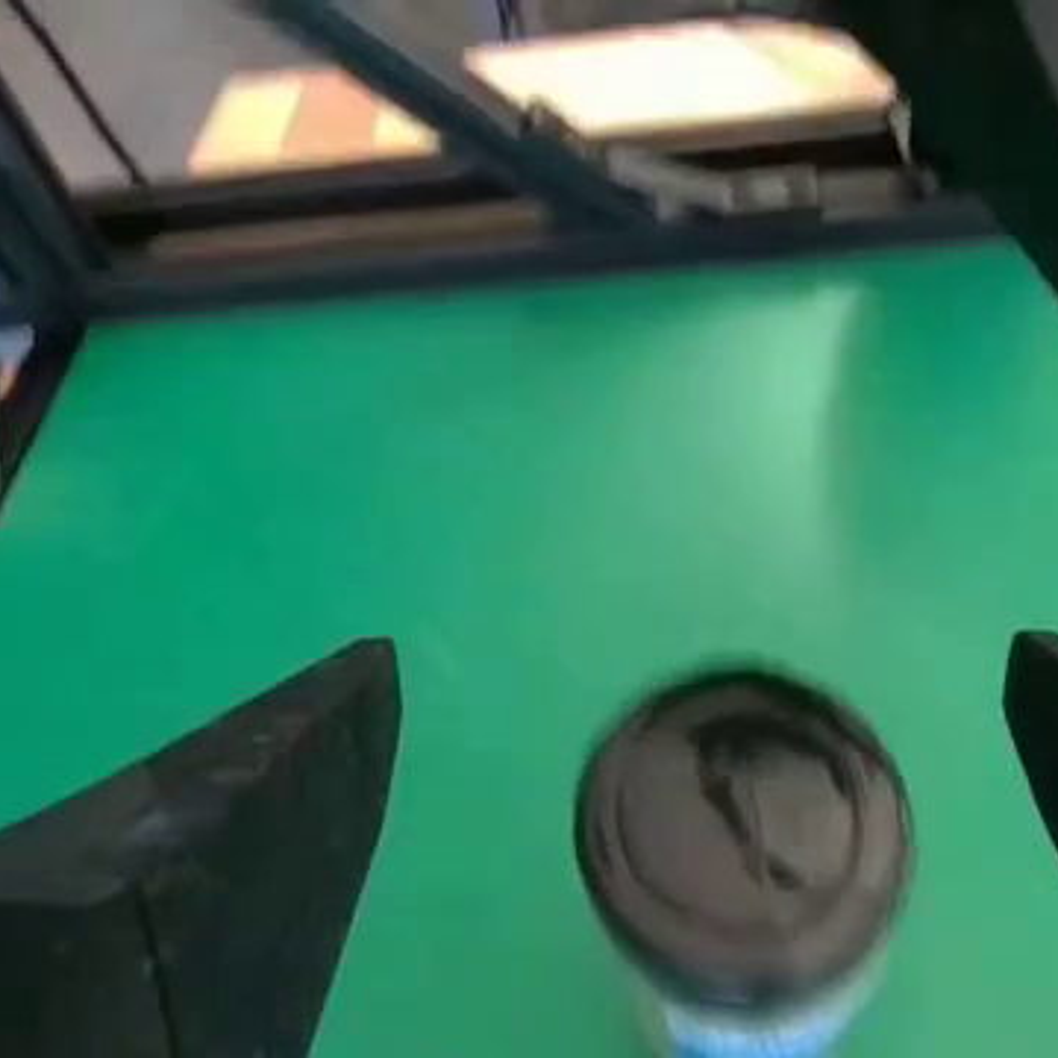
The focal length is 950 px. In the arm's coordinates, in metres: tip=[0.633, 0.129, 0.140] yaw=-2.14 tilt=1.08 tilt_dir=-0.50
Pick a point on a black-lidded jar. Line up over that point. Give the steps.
Black-lidded jar: at (745, 821)
Spot straight below the gripper: (698, 752)
Error right in the picture ~ 0.005 m
Error up in the picture ~ -0.008 m
Picture right, in the arm's axes = (cos(yaw), sin(yaw)) = (cos(-2.14), sin(-2.14)) = (-0.539, -0.842)
Picture up, in the arm's axes = (-sin(yaw), cos(yaw)) = (0.842, -0.539)
Move = error right * picture right + error up * picture up = 0.005 * (-0.539, -0.842) + (-0.008) * (0.842, -0.539) = (-0.009, 0.000) m
New position = tip + move = (0.633, 0.129) + (-0.009, 0.000) = (0.624, 0.129) m
Length of the move = sqrt((-0.009)**2 + 0.000**2) = 0.009 m
Already lined up (within 0.02 m)? 0.009 < 0.02, so yes
